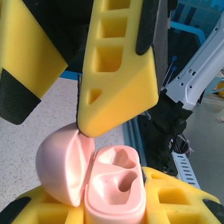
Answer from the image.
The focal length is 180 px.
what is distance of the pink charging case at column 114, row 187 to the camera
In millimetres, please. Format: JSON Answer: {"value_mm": 64}
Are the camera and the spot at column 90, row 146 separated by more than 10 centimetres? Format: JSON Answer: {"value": false}
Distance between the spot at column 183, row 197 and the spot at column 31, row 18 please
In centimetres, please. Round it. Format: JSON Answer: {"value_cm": 11}
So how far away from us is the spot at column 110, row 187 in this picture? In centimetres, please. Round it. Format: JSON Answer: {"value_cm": 6}
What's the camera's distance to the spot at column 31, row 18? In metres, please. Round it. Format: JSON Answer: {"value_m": 0.09}
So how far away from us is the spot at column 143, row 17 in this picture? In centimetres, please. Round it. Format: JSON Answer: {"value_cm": 6}
